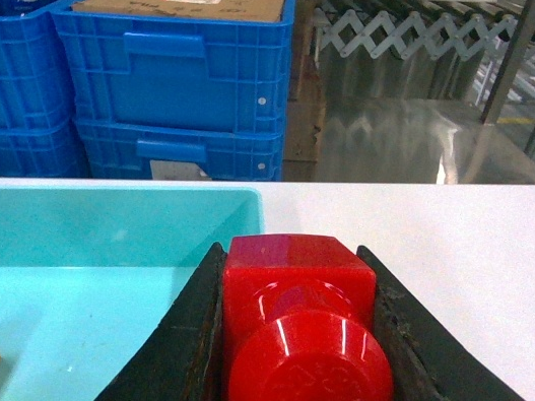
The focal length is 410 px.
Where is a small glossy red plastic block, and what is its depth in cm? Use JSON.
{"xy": [299, 342], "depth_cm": 6.6}
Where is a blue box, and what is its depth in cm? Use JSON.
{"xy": [159, 71], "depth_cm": 54.7}
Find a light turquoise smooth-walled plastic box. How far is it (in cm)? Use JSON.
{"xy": [69, 274], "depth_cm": 41.6}
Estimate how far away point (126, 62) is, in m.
0.546
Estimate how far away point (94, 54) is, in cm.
54.5
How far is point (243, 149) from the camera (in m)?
0.598
